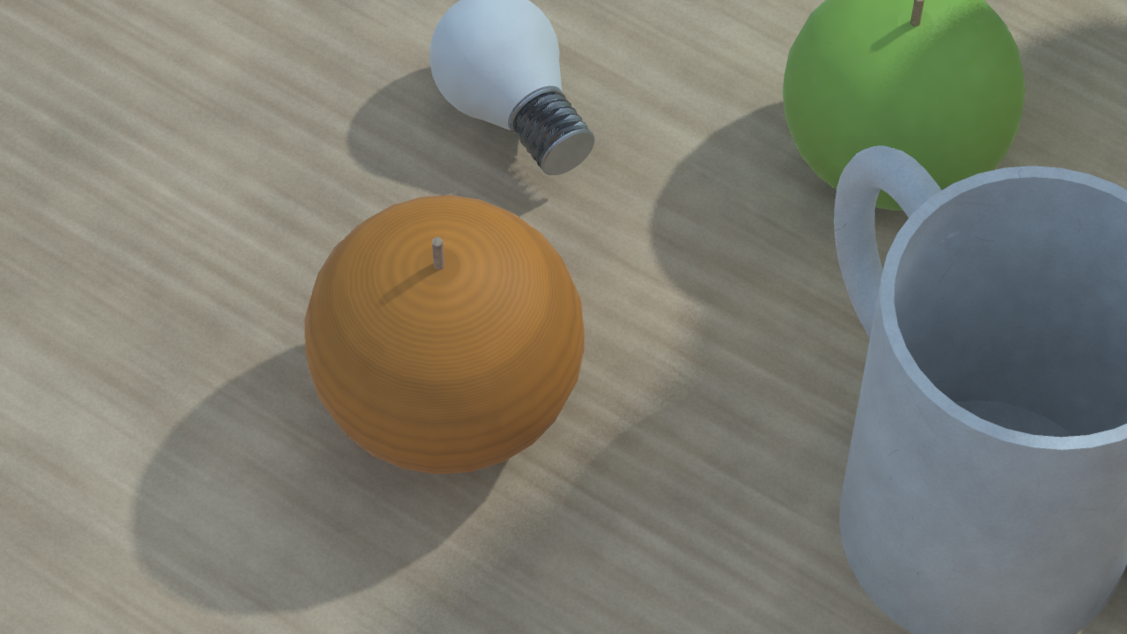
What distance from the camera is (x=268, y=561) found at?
2.155 ft

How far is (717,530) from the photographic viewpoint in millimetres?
661

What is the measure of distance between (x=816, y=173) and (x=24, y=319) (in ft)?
0.685

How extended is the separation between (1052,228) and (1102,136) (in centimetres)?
12.4

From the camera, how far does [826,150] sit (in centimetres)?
68.0

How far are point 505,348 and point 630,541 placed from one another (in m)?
0.067

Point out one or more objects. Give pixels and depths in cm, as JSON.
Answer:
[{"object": "mug", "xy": [1010, 355], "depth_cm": 65.6}]

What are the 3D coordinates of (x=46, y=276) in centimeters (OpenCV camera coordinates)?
(-13.5, -1.1, 70.0)

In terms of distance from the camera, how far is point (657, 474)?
0.669m

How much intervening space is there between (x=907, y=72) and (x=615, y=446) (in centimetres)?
11.8

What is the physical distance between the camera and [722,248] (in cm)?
70.4

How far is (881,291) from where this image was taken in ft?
1.888

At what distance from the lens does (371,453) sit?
64.8cm

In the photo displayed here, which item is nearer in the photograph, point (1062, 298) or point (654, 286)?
point (1062, 298)

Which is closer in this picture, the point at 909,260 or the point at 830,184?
the point at 909,260

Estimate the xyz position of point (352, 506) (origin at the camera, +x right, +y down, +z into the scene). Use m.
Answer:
(-0.052, 0.047, 0.665)

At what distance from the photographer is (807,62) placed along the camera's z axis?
0.680 m
